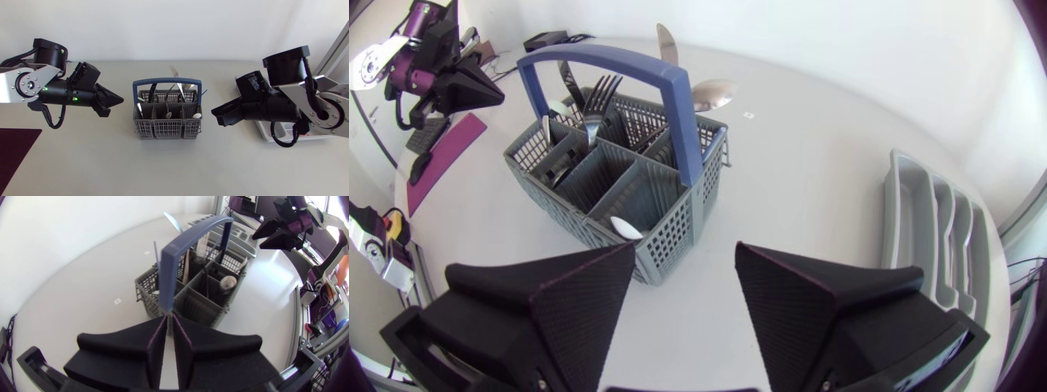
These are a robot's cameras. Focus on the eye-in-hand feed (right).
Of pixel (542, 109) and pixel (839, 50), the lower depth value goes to pixel (542, 109).
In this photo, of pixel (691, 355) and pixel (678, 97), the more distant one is pixel (691, 355).
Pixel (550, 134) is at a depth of 28.2 cm.
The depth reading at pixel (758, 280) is 8.4 cm.
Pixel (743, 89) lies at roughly 49.6 cm from the camera.
